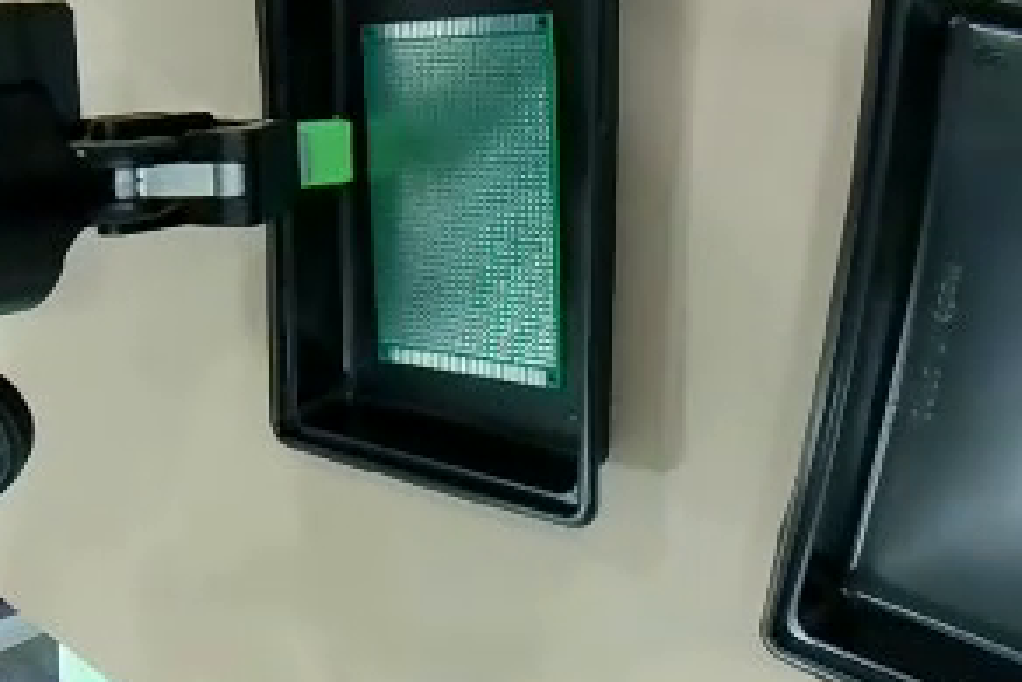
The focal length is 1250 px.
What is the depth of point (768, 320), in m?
0.348
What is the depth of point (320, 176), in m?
0.413
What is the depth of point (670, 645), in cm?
39.9
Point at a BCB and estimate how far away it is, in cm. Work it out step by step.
Position in the image: (460, 197)
Edge pixels: (458, 19), (472, 376)
Size in pixels = sqrt((472 - 458)**2 + (376 - 19)**2) = 357 px
True size ~ 11.9 cm
Depth = focal length * true size / size in pixels = 1250 * 11.9 / 357 = 41.7 cm
